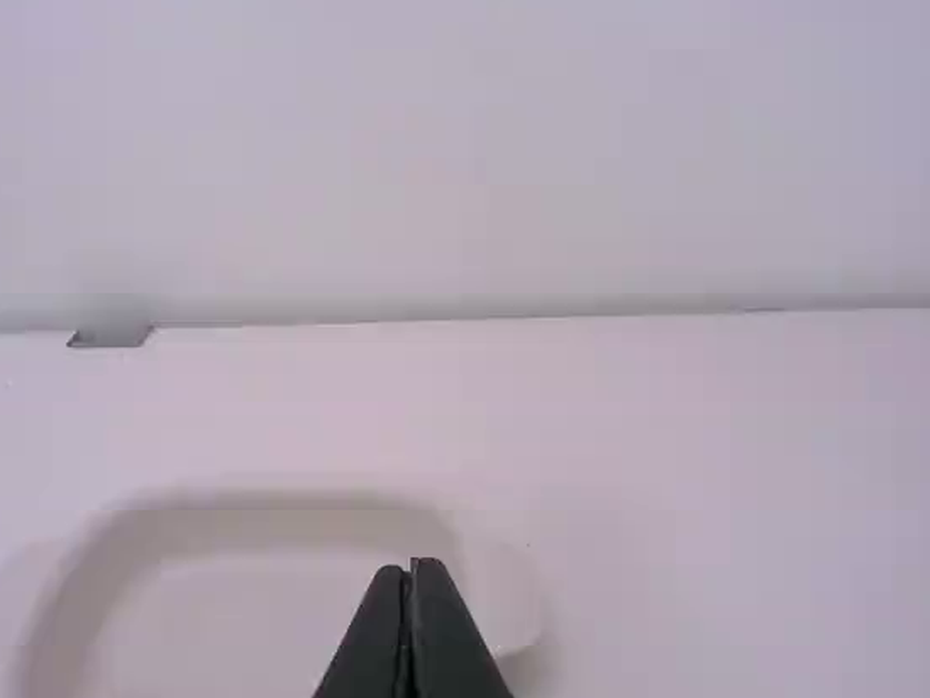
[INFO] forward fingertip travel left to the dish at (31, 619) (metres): 0.13
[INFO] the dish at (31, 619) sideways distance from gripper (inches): left by 6
